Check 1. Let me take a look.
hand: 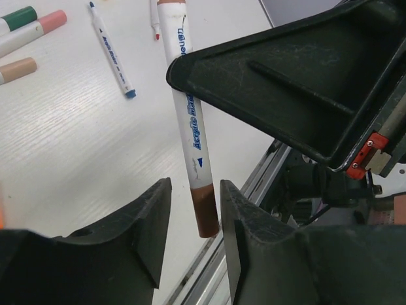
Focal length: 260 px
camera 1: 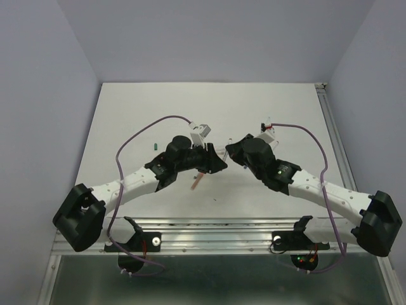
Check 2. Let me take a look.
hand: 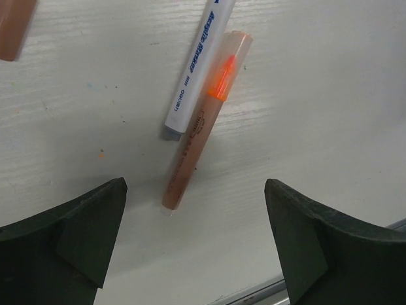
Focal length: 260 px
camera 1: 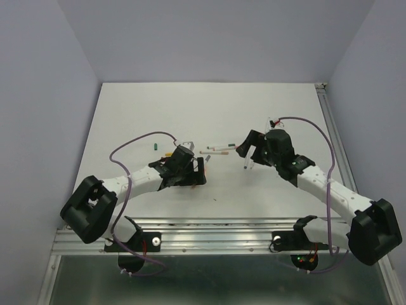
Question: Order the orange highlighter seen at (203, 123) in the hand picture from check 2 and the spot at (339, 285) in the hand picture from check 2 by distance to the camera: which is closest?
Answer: the spot at (339, 285) in the hand picture from check 2

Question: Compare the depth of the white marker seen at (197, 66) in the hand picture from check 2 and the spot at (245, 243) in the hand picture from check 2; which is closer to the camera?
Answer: the white marker seen at (197, 66) in the hand picture from check 2

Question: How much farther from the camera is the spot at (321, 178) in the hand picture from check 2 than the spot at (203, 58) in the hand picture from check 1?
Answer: 4.2 inches

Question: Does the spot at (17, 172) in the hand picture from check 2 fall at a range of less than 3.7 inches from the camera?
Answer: nope

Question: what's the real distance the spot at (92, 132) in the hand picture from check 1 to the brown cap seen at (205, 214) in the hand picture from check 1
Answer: about 7.3 inches

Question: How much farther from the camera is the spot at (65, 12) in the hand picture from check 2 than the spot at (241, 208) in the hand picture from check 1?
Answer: 0.9 inches

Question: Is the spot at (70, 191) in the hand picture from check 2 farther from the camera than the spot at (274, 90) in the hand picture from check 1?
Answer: yep

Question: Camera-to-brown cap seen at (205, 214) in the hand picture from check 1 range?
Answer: about 5.2 inches

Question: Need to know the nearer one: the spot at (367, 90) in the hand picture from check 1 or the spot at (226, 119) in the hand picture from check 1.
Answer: the spot at (367, 90) in the hand picture from check 1

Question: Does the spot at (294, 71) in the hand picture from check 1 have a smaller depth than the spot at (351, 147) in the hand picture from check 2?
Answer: yep

